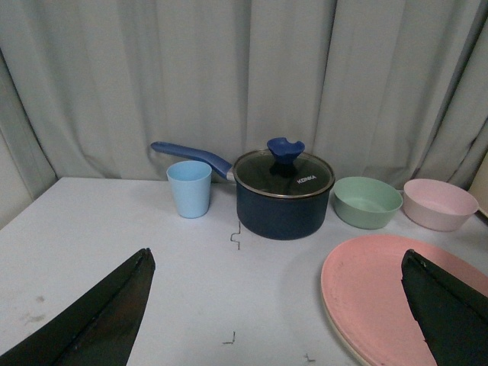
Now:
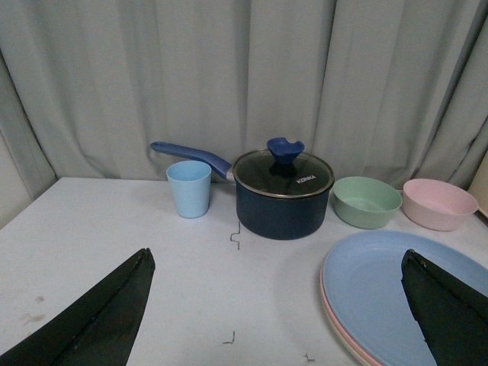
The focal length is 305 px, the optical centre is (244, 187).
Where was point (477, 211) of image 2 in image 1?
[478, 211]
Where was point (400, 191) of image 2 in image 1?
[401, 191]
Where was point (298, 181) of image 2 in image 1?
[298, 181]
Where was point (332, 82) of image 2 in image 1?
[332, 83]
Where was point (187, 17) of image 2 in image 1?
[187, 17]
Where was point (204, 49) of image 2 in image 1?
[205, 49]
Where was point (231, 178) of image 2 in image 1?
[231, 178]
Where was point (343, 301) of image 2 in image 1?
[343, 301]
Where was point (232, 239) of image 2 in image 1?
[232, 239]
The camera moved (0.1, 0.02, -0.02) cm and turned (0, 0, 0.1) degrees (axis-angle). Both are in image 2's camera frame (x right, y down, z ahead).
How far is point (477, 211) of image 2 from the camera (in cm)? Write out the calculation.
In image 1: (478, 211)
Lens distortion: small
Without the rotation = (478, 211) rotated by (0, 0, -0.1) degrees = (478, 211)
Parallax in x = 478 − 477 = 1 px, too small to triangulate
Estimated depth ≈ 58.6 cm
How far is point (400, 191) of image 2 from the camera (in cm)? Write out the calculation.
In image 1: (401, 191)
Lens distortion: small
Without the rotation = (401, 191) rotated by (0, 0, -0.1) degrees = (401, 191)
Parallax in x = 401 − 400 = 1 px, too small to triangulate
Estimated depth ≈ 62.1 cm
